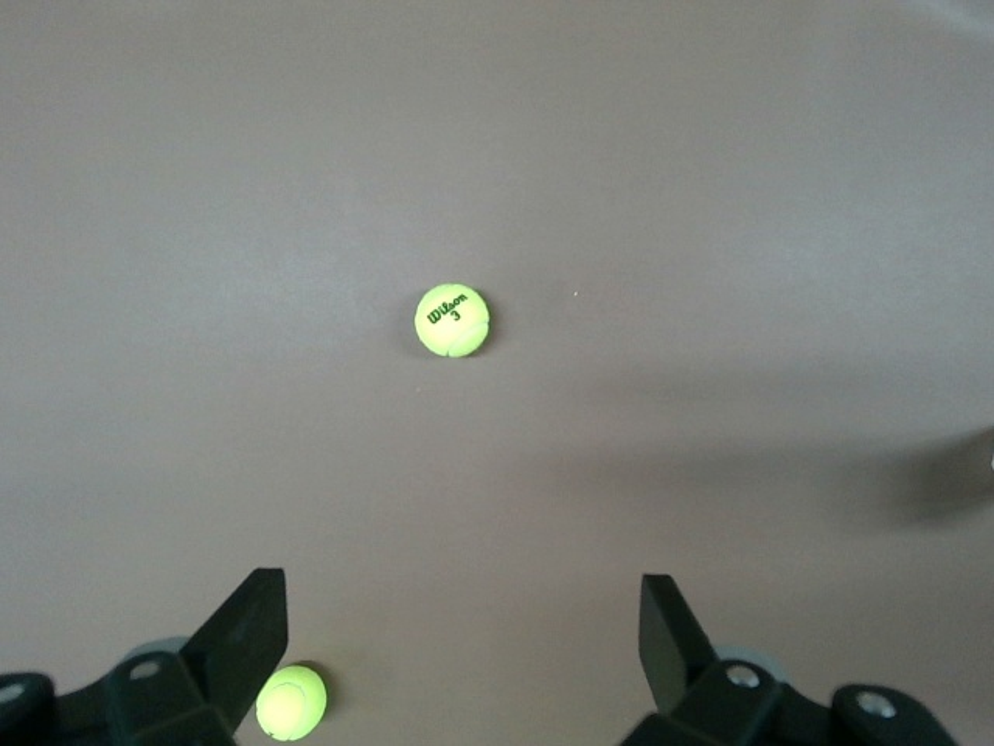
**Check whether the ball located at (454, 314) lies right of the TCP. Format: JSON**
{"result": false}

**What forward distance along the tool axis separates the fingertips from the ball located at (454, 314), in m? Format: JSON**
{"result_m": 0.380}

